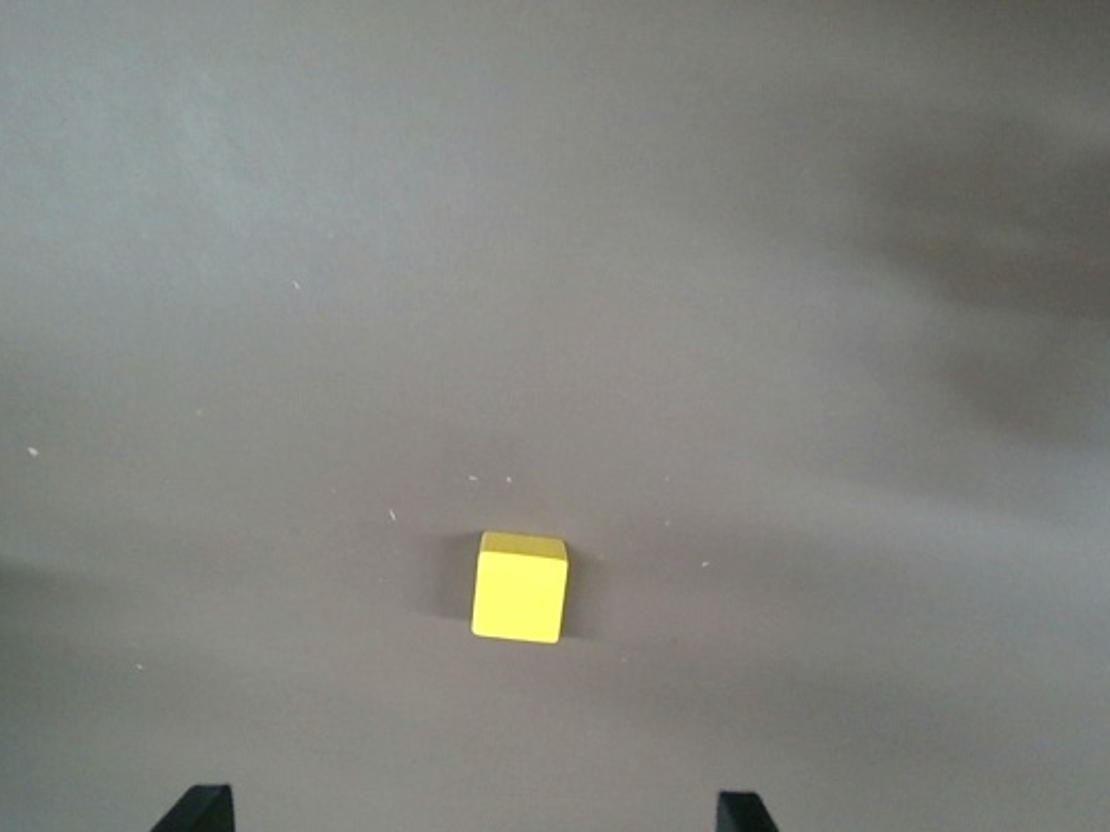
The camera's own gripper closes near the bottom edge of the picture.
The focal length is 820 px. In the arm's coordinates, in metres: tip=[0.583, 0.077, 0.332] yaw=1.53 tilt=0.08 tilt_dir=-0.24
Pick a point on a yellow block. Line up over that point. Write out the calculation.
Yellow block: pixel (521, 567)
Where the gripper would land: (523, 503)
Offset right in the picture ≈ 0.000 m
Offset up in the picture ≈ -0.027 m
Picture right, in the arm's axes = (cos(yaw), sin(yaw)) = (cos(1.53), sin(1.53)) = (0.041, 0.999)
Picture up, in the arm's axes = (-sin(yaw), cos(yaw)) = (-0.999, 0.041)
Move = offset right * picture right + offset up * picture up = 0.000 * (0.041, 0.999) + (-0.027) * (-0.999, 0.041) = (0.027, -0.001) m
New position = tip + move = (0.583, 0.077) + (0.027, -0.001) = (0.610, 0.076) m
Length of the move = sqrt(0.027^2 + (-0.001)^2) = 0.027 m
Lined up to begin with (within 0.02 m)? 0.027 >= 0.02, so no
